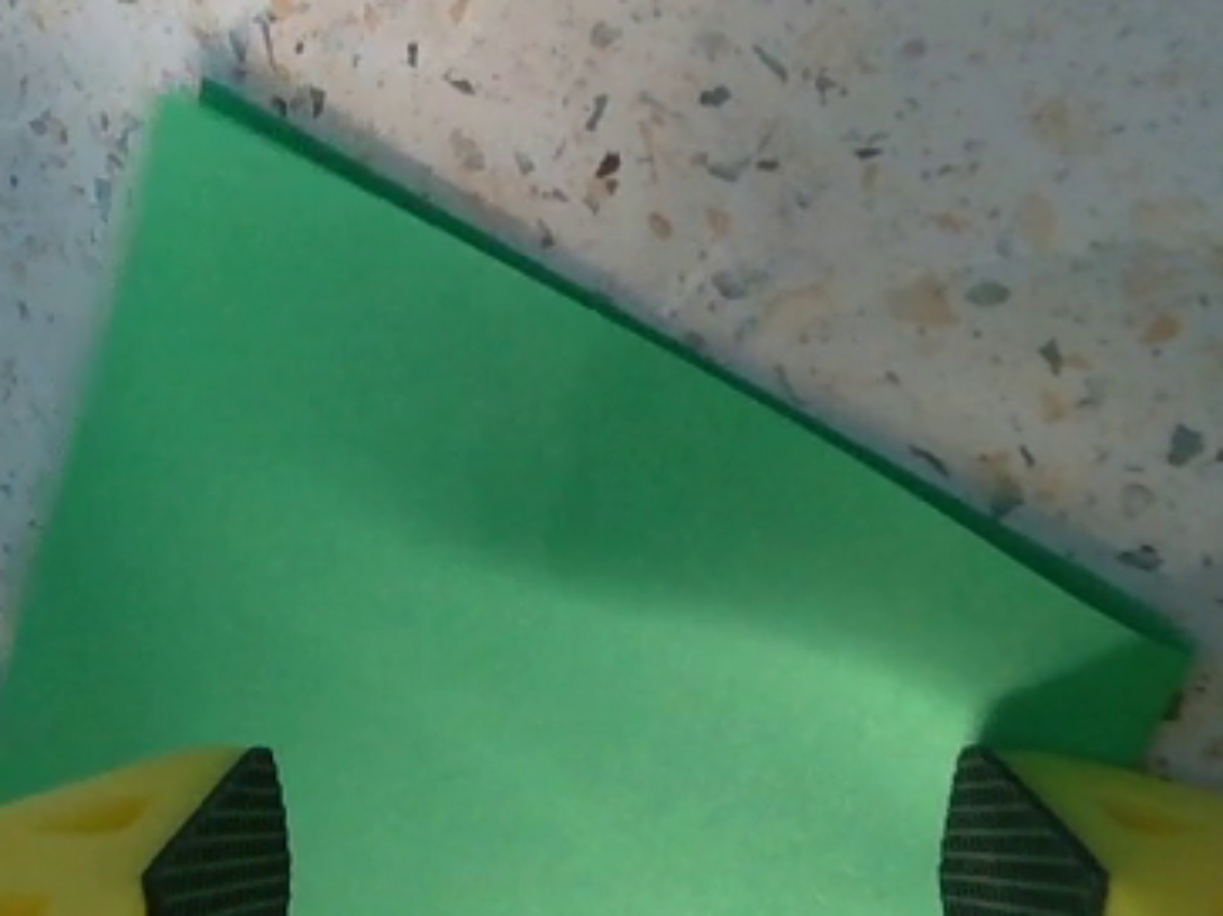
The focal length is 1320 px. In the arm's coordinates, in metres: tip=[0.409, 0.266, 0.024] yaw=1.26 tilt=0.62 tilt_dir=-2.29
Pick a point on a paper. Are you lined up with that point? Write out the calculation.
Paper: at (614, 671)
Spot straight below the gripper: (709, 734)
Error right in the image ~ -0.009 m
Error up in the image ~ 0.002 m
Image right, in the arm's axes = (cos(yaw), sin(yaw)) = (cos(1.26), sin(1.26)) = (0.306, 0.952)
Image up, in the arm's axes = (-sin(yaw), cos(yaw)) = (-0.952, 0.306)
Move = error right * image right + error up * image up = -0.009 * (0.306, 0.952) + 0.002 * (-0.952, 0.306) = (-0.005, -0.008) m
Target = tip + move = (0.409, 0.266) + (-0.005, -0.008) = (0.404, 0.258) m
Distance to move = sqrt((-0.005)**2 + (-0.008)**2) = 0.009 m
Lined up (within 0.02 m)? 0.009 < 0.02, so yes
